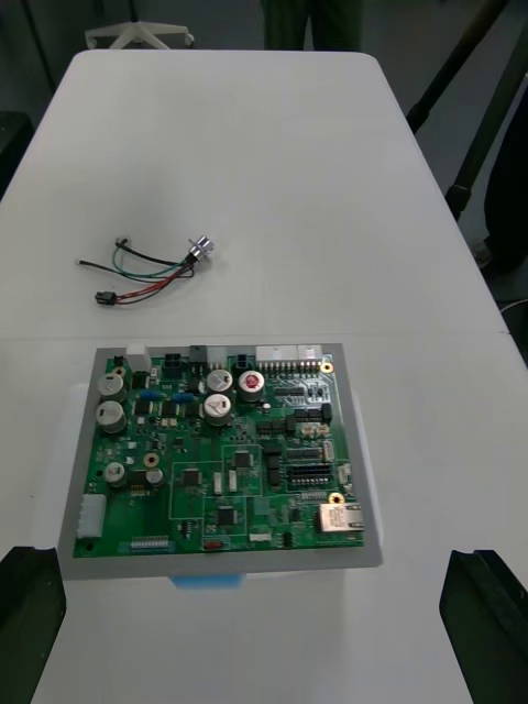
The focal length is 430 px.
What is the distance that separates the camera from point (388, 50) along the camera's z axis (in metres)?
2.873

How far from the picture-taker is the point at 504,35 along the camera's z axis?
120.99 inches

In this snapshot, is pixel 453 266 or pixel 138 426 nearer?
pixel 138 426

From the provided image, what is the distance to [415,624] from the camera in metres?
0.357

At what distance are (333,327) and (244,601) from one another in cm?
31.4

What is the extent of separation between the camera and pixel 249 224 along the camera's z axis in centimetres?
64.6

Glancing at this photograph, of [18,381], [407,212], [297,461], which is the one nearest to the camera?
[297,461]

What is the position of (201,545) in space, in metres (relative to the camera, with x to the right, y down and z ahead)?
(-0.033, 0.113, 0.254)

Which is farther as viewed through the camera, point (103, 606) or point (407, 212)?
point (407, 212)

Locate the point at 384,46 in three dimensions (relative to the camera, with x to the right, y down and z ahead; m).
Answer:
(0.861, -2.089, 2.910)

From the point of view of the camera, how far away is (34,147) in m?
0.758

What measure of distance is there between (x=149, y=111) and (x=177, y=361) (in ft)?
2.426

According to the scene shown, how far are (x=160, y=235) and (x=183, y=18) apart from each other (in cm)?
337.4

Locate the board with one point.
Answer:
(221, 450)

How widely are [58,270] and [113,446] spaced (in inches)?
14.94

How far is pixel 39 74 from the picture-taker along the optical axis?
8.546ft

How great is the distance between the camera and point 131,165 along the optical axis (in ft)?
2.402

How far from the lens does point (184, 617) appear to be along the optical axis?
0.356 meters
